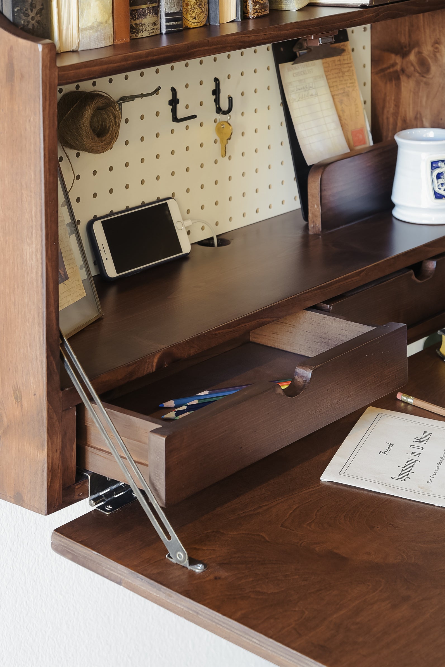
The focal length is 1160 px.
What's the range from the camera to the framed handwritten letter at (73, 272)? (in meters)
1.16 m

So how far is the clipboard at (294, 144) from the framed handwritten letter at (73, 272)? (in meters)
0.47 m

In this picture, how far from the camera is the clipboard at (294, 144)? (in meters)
1.52 m

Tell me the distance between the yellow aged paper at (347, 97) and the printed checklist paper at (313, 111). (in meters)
0.09 m

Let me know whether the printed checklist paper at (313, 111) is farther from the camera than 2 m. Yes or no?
no

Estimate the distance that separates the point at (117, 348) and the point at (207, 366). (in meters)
0.18 m

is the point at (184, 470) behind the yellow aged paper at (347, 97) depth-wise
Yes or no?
no

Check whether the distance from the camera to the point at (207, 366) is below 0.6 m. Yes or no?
no

